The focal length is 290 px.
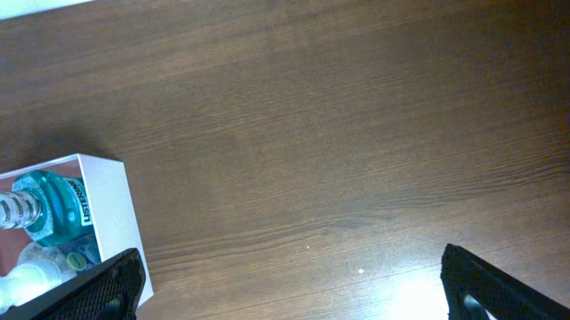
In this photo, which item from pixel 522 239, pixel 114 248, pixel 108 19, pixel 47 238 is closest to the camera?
pixel 47 238

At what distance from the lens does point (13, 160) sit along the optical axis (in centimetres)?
41.1

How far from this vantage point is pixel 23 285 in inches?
10.56

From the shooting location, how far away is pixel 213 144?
0.414 m

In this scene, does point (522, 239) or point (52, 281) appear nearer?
point (52, 281)

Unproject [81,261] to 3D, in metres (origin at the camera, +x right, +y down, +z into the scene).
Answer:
(-0.218, 0.112, 0.310)

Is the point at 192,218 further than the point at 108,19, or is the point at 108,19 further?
the point at 108,19

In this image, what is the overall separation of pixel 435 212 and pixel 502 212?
9.5 centimetres

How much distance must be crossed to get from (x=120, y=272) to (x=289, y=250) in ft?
1.098

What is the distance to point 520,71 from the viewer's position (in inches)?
16.92

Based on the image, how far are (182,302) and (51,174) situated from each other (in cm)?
22.6

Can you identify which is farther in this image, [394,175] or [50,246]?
[394,175]

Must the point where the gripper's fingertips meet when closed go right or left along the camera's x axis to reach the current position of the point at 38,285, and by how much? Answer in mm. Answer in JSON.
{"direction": "left", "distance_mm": 231}

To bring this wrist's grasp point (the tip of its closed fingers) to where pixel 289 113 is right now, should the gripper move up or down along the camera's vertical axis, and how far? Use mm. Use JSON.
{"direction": "up", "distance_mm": 101}

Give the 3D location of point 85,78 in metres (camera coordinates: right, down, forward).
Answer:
(-0.292, -0.120, 0.426)

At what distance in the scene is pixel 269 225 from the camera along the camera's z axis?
0.400m

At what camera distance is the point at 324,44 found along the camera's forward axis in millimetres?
434

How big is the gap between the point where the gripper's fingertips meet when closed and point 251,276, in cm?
32.5

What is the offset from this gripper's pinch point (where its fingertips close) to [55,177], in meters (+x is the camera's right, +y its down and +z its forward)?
(-0.233, -0.016, 0.200)

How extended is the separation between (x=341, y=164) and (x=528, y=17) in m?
0.372

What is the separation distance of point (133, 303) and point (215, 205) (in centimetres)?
32.5

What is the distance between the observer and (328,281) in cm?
39.2

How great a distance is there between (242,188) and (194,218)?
3.07 inches

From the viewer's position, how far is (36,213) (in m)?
0.269

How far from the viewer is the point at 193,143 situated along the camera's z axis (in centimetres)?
41.4

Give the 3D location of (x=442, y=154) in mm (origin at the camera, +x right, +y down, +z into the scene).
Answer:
(230, -7, 414)

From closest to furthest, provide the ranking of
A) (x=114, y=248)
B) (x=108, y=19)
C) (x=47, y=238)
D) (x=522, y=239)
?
(x=47, y=238)
(x=114, y=248)
(x=522, y=239)
(x=108, y=19)
